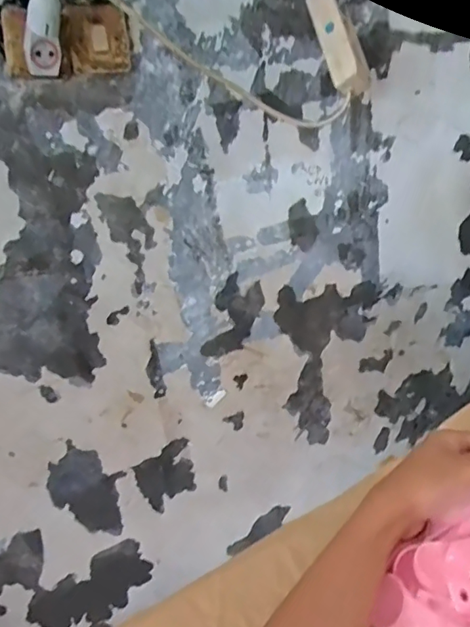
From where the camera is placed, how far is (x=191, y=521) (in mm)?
1032

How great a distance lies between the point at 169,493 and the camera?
984 millimetres

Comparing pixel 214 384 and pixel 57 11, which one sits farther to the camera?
pixel 214 384

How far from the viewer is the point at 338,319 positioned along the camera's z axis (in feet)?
3.23

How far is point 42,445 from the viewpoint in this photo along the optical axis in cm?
83.8

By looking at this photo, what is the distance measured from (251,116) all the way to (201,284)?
0.28m

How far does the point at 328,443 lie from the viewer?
1105 millimetres

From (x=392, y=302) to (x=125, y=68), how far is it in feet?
2.21

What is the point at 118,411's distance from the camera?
0.88 m

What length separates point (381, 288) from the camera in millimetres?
997

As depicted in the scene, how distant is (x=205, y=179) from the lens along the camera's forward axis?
77.8cm

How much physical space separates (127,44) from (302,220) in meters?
0.40

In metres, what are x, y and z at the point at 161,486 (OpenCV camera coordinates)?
(-0.147, 0.344, 0.970)

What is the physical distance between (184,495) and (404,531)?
0.70m

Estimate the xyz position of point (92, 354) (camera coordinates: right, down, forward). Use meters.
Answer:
(-0.240, 0.069, 0.817)

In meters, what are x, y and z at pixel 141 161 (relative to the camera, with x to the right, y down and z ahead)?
(-0.140, -0.228, 0.728)

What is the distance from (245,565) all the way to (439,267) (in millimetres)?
822

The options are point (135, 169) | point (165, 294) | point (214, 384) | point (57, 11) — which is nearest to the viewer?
point (57, 11)

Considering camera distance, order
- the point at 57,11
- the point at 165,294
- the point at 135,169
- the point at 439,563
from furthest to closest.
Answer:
the point at 165,294, the point at 135,169, the point at 57,11, the point at 439,563

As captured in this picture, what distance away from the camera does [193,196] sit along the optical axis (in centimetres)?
78.1

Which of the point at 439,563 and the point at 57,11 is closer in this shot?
the point at 439,563

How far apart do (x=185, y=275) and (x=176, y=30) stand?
1.183ft

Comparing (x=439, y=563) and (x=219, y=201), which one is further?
(x=219, y=201)
